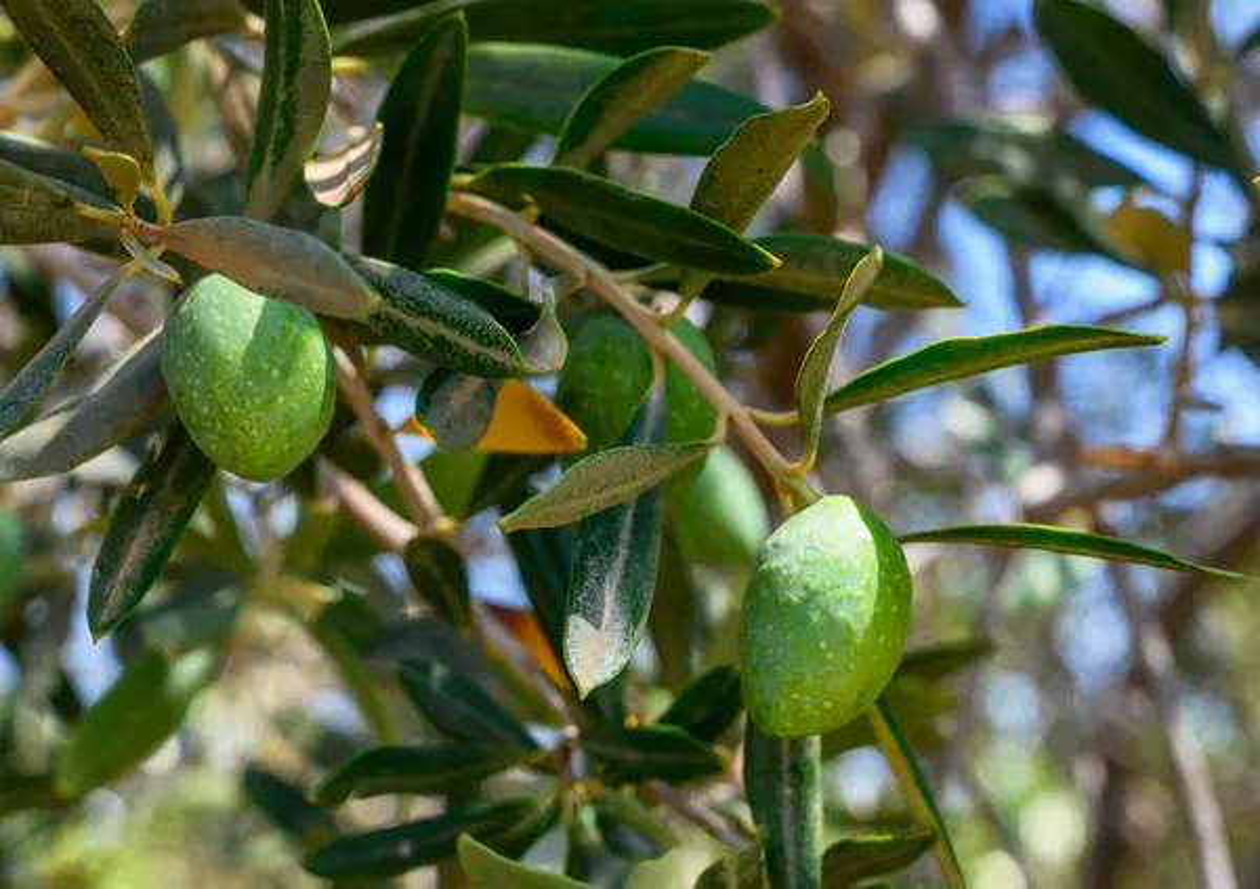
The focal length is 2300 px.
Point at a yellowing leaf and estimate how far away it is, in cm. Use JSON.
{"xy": [519, 425], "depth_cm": 25.8}
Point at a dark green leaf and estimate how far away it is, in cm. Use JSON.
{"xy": [1063, 543], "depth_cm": 23.5}
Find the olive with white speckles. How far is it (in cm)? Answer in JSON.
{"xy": [822, 618], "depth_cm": 22.4}
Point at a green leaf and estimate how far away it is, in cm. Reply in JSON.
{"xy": [975, 358], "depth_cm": 24.0}
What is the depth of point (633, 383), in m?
0.266
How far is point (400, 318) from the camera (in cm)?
23.2
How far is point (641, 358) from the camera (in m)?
0.268
